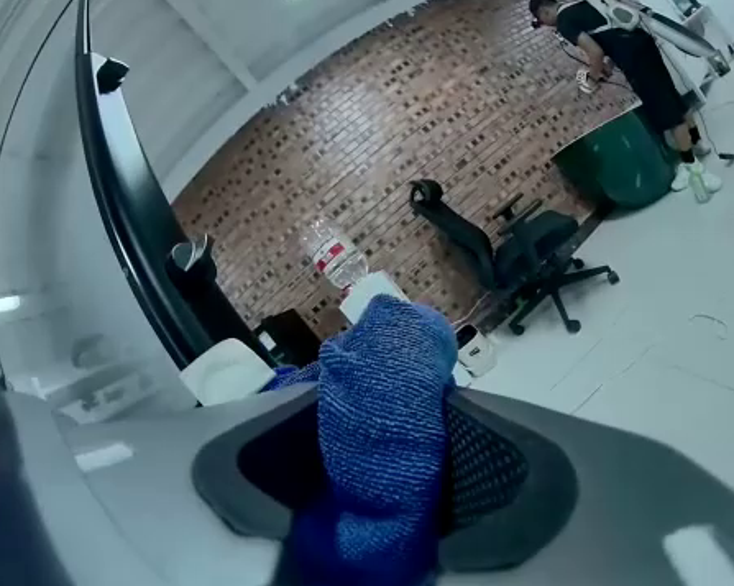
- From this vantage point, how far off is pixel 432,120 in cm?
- 139 cm.
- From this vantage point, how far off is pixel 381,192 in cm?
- 150 cm.
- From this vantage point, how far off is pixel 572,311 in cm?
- 100 cm.
